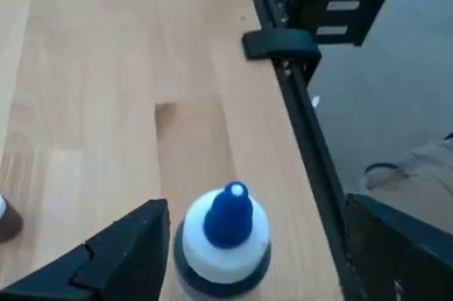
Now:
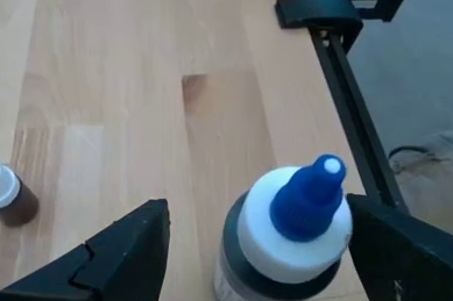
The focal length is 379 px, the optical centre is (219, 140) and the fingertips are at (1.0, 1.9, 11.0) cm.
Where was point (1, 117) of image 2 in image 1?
out of view
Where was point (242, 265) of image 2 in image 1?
[188, 271]
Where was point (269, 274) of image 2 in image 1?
[207, 277]
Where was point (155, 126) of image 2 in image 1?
[129, 149]
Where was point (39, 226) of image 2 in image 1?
[22, 242]
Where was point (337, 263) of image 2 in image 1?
[262, 265]
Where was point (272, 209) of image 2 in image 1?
[204, 224]
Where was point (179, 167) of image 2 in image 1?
[151, 186]
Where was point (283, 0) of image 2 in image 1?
[249, 34]
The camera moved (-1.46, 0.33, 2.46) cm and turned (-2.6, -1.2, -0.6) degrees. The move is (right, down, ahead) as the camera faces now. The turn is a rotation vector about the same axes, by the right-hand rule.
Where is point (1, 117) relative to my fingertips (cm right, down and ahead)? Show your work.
Same point in image 1: out of view, so can't triangulate
Estimated depth ~ 20.8 cm
Right of the camera = (x - centre x) * depth / focal length = (1 - 219) * 20.8 / 379 = -12.0 cm
Down from the camera = (y - centre y) * depth / focal length = (117 - 140) * 20.8 / 379 = -1.3 cm
Offset = (right, down, depth) - fingertips = (-12.0, -1.3, 20.8) - (1.0, 1.9, 11.0) = (-13.0, -3.2, 9.8) cm
Between the fingers? no
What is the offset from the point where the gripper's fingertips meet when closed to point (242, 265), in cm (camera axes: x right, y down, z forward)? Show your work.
Same point in image 1: (188, 271)
Lens distortion: small
Corrected for the turn = (188, 271) rotated by (2.6, 1.2, 0.6) degrees = (195, 252)
Parallax in x = 195 - 242 = -47 px
Pixels from centre = 195 - 219 = -24 px
Depth = (focal length * move right - pixels from centre * move ahead) / parallax = (379 * (-1.46) - (-24) * 2.46) / (-47) = (-553.34 - (-59.04)) / (-47) = -494.3 / (-47) = 10.5 cm
Right of the camera = (x - centre x) * depth / focal length = (242 - 219) * 10.5 / 379 = 0.6 cm
Down from the camera = (y - centre y) * depth / focal length = (265 - 140) * 10.5 / 379 = 3.5 cm
Offset = (right, down, depth) - fingertips = (0.6, 3.5, 10.5) - (1.0, 1.9, 11.0) = (-0.4, 1.6, -0.5) cm
Between the fingers? maybe
